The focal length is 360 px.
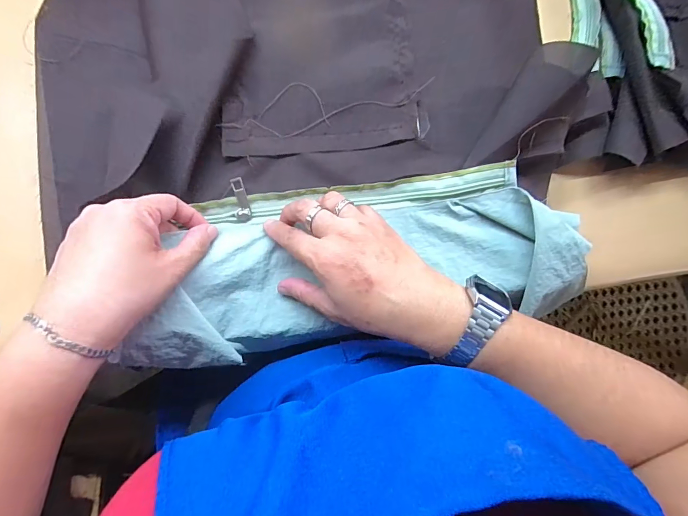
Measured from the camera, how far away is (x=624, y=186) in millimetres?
366

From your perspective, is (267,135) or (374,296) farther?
(267,135)

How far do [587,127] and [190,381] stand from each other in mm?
840

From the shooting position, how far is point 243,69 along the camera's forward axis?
0.308 m

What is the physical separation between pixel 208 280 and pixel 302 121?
0.524ft

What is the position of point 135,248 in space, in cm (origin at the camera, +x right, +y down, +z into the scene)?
(-13.4, -0.6, 23.0)

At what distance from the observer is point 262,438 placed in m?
0.197

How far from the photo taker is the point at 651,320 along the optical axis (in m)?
0.766

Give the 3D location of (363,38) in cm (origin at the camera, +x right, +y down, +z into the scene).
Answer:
(1.8, -19.7, 32.1)

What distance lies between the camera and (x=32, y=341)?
0.644 feet

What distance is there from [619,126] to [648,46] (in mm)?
70

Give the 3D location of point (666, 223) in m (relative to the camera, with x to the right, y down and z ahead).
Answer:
(0.344, -0.037, 0.381)

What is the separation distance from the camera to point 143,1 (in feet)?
1.005

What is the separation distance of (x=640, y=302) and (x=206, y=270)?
888 millimetres

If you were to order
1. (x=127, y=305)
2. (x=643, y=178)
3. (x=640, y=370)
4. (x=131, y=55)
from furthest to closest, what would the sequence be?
(x=643, y=178), (x=131, y=55), (x=640, y=370), (x=127, y=305)

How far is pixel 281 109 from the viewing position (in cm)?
31.4

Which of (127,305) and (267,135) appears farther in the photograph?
(267,135)

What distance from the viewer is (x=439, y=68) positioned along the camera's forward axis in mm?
331

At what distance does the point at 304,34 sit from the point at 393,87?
90 mm

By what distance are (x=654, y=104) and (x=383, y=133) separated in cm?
24.9

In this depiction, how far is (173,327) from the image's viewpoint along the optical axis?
0.891 feet

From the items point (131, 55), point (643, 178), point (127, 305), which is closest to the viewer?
point (127, 305)

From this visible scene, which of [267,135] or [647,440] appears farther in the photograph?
[267,135]
